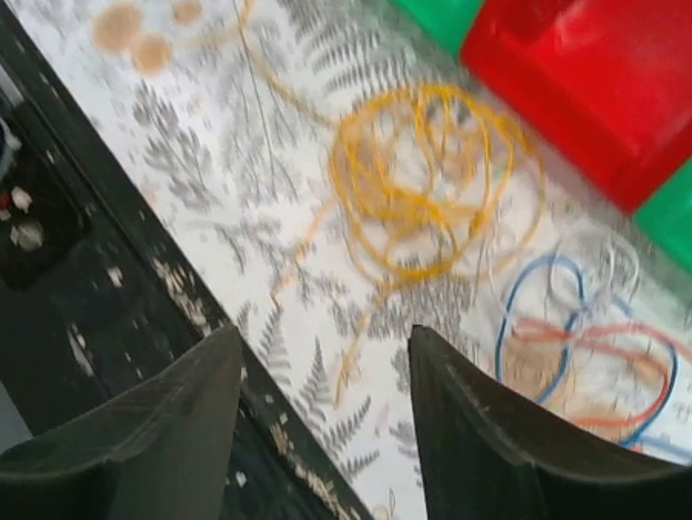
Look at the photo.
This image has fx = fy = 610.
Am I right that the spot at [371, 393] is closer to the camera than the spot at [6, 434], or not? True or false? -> true
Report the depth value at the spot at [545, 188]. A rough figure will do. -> 0.32 metres
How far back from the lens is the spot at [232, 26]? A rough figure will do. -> 0.40 metres
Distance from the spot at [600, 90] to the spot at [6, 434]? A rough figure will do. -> 0.40 metres
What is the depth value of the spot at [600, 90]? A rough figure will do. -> 0.32 metres
